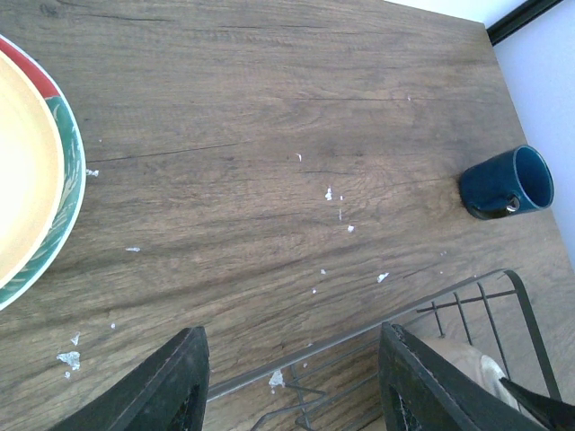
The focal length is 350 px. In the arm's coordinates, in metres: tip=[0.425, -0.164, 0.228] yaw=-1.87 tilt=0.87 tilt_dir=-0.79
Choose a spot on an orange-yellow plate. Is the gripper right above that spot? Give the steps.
Orange-yellow plate: at (30, 145)
Spot straight below the gripper: (159, 336)
Error right in the image ≈ -0.100 m
Error up in the image ≈ 0.123 m
Image right, in the arm's axes = (cos(yaw), sin(yaw)) = (cos(-1.87), sin(-1.87)) = (-0.295, -0.956)
Image up, in the arm's axes = (-sin(yaw), cos(yaw)) = (0.956, -0.295)
Move = error right * image right + error up * image up = -0.100 * (-0.295, -0.956) + 0.123 * (0.956, -0.295) = (0.147, 0.059) m
Goal = tip + move = (0.425, -0.164) + (0.147, 0.059) = (0.572, -0.105) m
Length of the move = sqrt(0.147^2 + 0.059^2) = 0.158 m
Lined up (within 0.02 m)? 0.158 >= 0.02, so no
